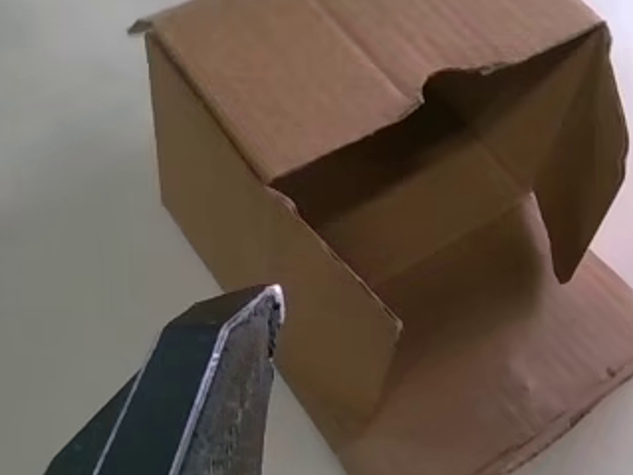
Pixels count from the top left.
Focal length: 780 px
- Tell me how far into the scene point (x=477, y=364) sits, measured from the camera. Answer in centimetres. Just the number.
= 22.9
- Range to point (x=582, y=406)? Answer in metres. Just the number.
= 0.219
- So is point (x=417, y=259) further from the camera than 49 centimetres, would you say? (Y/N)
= N.
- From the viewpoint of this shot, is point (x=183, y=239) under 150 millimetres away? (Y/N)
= N.
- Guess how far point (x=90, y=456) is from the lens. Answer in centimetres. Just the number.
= 6.6
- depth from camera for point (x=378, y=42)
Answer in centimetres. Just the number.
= 21.1
